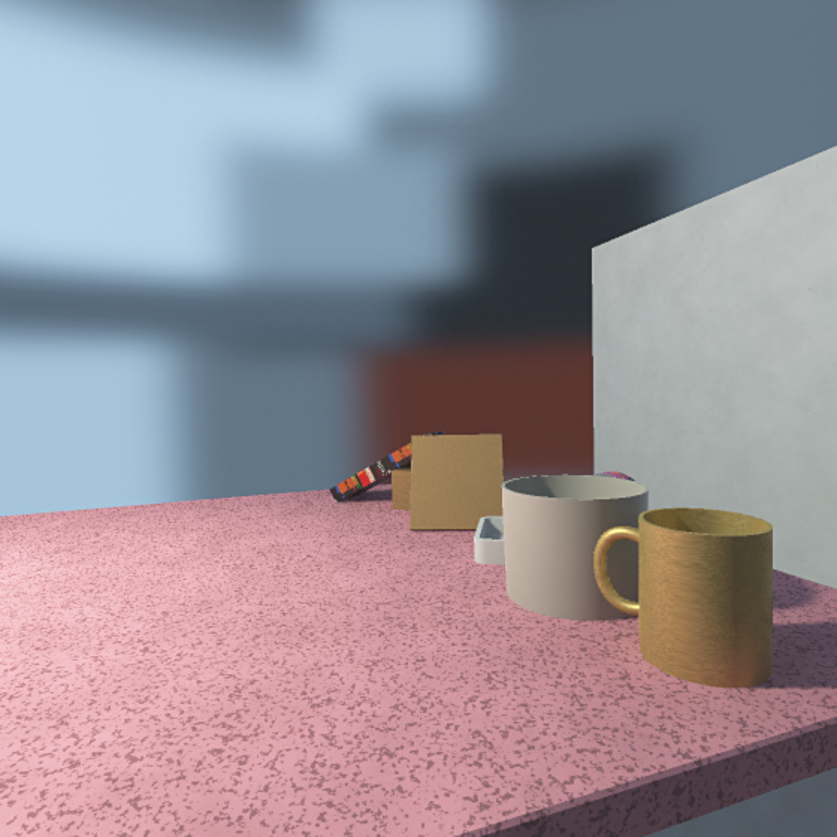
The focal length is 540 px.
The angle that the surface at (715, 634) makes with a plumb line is 0°.
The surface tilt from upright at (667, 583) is 0°.
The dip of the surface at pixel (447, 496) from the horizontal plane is 64°.
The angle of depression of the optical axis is 3°.
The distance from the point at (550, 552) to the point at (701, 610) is 13 cm.
